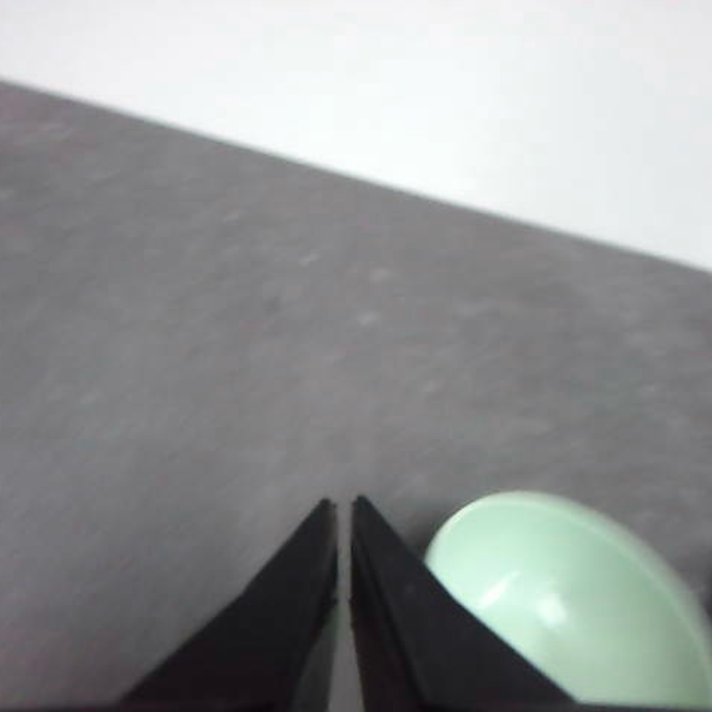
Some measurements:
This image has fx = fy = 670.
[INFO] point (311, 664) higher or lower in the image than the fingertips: lower
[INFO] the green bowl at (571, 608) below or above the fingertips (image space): below
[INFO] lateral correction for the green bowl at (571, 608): right by 12 centimeters
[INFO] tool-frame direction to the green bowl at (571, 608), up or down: down
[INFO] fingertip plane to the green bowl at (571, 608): 18 centimeters
